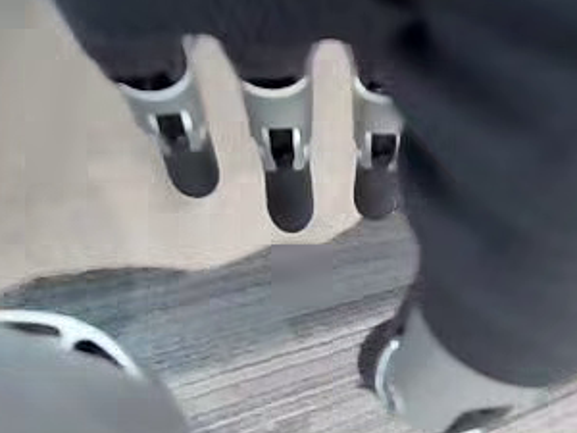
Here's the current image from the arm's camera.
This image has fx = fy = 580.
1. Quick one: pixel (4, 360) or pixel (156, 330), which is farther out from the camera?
pixel (156, 330)
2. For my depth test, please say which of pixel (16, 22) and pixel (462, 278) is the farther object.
pixel (16, 22)
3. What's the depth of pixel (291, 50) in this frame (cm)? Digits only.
9.3
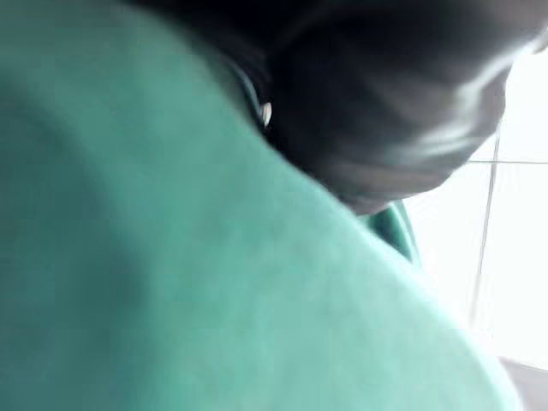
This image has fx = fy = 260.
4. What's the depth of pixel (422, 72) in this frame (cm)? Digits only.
6.5
